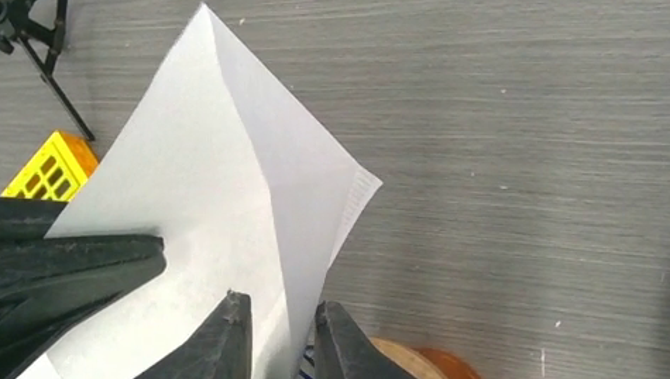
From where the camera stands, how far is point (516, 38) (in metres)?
0.42

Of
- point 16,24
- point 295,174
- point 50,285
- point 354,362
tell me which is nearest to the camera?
point 354,362

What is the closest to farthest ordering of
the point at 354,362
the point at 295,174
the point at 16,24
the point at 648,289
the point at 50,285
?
the point at 354,362 < the point at 50,285 < the point at 295,174 < the point at 648,289 < the point at 16,24

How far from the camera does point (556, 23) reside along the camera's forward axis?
0.41 metres

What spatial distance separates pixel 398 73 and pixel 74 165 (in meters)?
0.27

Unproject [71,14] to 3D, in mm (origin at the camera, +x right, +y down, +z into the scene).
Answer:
(-250, -165, 573)

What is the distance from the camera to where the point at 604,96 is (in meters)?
0.39

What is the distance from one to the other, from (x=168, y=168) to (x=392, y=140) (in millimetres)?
313

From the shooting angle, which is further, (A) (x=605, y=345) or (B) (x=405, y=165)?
(B) (x=405, y=165)

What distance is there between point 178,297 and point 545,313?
28.6 centimetres

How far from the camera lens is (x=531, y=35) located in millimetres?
416

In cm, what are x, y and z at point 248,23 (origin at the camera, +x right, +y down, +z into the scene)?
(-7.0, -13.3, 49.9)

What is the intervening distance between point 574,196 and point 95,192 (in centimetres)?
32.5

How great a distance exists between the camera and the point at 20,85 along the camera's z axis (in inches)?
22.88

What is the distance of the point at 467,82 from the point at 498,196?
8.1 centimetres

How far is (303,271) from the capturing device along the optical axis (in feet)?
0.46

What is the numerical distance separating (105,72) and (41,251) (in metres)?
0.47

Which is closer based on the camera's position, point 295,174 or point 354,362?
point 354,362

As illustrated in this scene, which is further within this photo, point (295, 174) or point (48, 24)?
point (48, 24)

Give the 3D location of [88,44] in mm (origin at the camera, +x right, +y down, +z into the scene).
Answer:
(-228, -133, 559)

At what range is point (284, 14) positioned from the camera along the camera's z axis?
1.598 ft

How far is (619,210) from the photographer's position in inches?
14.79

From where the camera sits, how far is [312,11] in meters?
0.48
